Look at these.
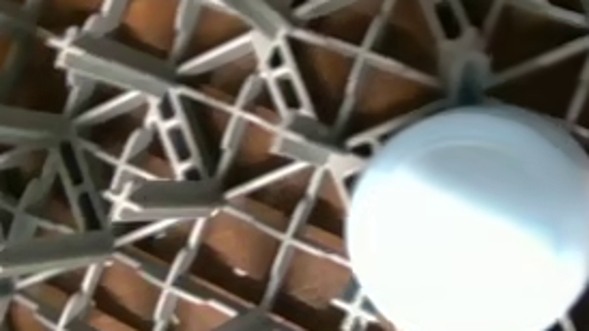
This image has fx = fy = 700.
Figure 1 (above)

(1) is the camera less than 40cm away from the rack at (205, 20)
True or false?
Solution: True.
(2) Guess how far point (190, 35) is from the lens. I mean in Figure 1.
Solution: 28.9cm or so.
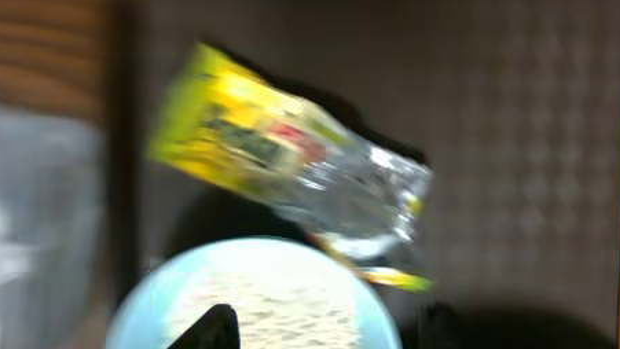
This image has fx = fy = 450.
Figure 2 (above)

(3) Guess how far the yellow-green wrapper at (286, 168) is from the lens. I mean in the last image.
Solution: I'd say 21.0cm.
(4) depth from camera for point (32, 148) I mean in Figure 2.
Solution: Around 21.8cm.
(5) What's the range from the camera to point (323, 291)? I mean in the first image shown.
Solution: That's 28.0cm.
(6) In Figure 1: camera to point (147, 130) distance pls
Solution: Roughly 28.7cm.
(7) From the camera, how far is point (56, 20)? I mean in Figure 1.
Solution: Around 31.1cm.
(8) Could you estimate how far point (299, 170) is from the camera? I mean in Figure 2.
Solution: Approximately 21.0cm.
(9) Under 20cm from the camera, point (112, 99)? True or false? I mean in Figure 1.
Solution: False.
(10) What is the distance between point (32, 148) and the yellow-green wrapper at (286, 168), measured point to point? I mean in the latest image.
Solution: roughly 12.3cm
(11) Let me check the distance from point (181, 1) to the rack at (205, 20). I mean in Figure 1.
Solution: It comes to 1.7cm.
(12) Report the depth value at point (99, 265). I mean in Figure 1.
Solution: 29.4cm or so.
